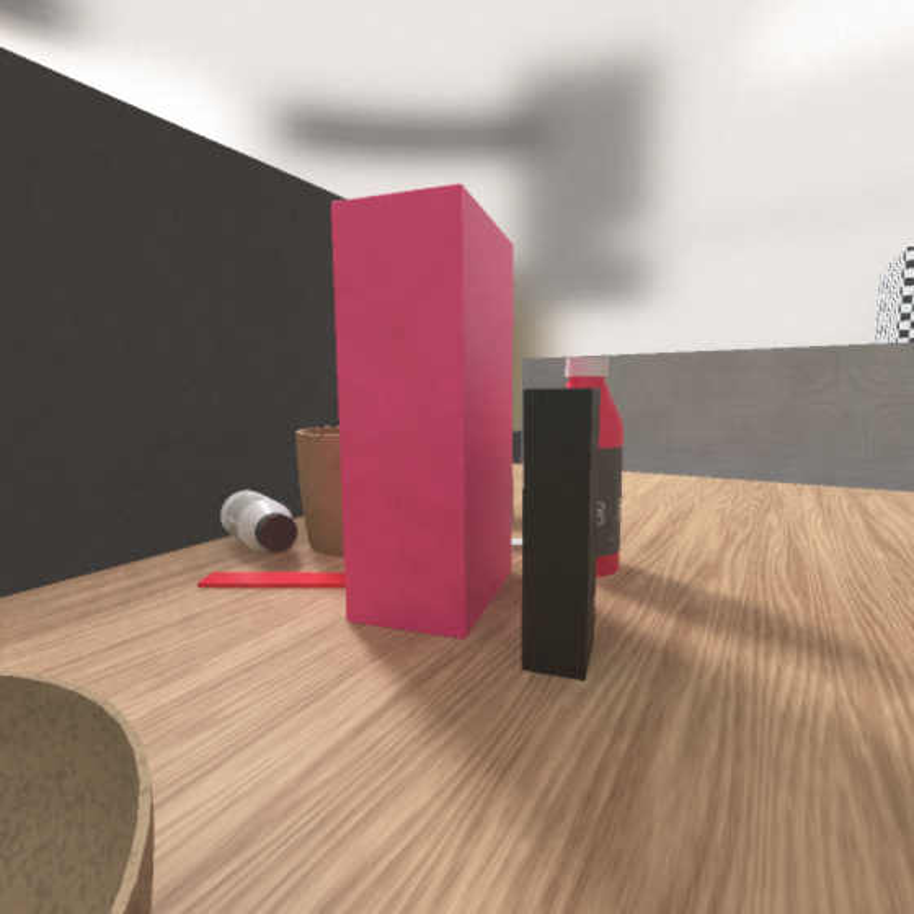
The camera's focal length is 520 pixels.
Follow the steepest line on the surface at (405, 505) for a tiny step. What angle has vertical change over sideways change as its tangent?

90°

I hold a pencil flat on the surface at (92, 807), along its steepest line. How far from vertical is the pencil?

16°

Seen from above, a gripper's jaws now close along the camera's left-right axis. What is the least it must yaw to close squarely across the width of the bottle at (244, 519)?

38°

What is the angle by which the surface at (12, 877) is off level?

51°

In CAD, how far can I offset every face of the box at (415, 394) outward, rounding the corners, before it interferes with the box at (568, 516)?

3.5cm

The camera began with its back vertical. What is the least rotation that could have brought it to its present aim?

7°

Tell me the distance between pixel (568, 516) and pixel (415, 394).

10.1cm

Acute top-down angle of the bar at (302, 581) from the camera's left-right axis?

2°

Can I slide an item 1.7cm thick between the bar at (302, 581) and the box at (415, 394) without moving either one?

nope

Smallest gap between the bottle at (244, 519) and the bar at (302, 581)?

3.1cm

